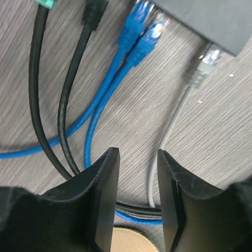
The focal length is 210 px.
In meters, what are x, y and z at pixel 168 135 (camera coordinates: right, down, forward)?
(0.040, 0.009, 0.192)

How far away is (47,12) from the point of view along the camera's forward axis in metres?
0.140

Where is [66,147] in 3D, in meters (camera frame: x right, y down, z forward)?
(-0.053, 0.019, 0.189)

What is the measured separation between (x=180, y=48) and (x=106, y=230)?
0.459 ft

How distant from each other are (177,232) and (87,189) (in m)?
0.036

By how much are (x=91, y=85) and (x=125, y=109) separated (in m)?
0.036

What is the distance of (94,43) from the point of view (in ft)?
0.532

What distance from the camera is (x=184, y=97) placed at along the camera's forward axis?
170 mm

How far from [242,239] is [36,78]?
0.523ft

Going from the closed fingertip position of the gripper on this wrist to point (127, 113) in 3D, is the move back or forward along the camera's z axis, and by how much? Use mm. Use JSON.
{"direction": "forward", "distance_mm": 41}

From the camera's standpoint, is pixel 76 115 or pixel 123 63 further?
pixel 76 115

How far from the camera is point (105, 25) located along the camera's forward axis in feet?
0.512

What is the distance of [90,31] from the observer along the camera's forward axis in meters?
0.145

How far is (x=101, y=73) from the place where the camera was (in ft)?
0.568

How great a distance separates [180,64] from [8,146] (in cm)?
17.8

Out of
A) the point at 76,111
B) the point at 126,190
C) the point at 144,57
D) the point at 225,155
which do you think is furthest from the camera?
the point at 126,190

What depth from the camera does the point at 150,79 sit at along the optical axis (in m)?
0.175

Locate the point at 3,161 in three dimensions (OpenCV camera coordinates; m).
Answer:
(-0.122, 0.036, 0.215)

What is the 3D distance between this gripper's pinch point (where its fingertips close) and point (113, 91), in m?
0.057

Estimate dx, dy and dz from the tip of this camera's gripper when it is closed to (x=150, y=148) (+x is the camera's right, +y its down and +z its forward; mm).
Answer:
(17, 4, 60)

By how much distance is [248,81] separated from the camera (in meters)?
0.175

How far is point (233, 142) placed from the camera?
206mm

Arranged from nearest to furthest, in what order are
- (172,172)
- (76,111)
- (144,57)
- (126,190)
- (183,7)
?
(172,172)
(183,7)
(144,57)
(76,111)
(126,190)

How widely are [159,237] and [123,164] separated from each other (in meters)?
0.137

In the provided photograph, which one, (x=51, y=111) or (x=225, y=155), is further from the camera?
(x=225, y=155)

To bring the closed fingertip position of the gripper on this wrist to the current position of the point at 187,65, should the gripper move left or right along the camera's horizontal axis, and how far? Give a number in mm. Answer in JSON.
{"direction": "right", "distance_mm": 43}
